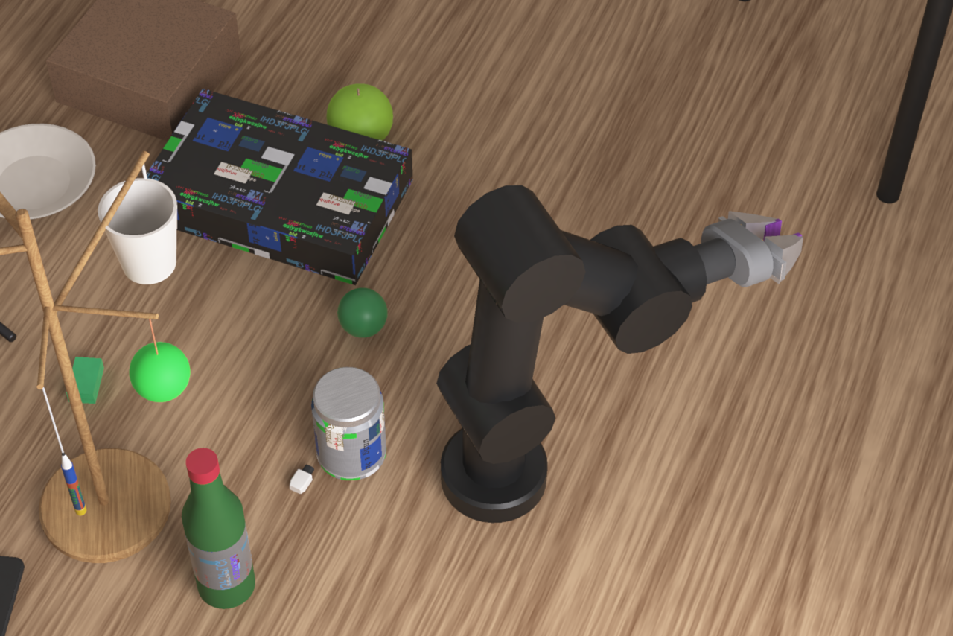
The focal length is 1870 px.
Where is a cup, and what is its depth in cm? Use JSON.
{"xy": [143, 218], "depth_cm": 180.9}
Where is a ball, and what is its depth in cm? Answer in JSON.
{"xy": [159, 371], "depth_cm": 173.2}
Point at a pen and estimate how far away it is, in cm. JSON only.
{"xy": [73, 485], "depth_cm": 175.9}
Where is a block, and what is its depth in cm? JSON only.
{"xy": [88, 377], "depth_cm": 207.0}
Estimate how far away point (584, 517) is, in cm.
198.6
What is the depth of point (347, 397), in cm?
193.7
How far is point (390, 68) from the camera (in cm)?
239.1
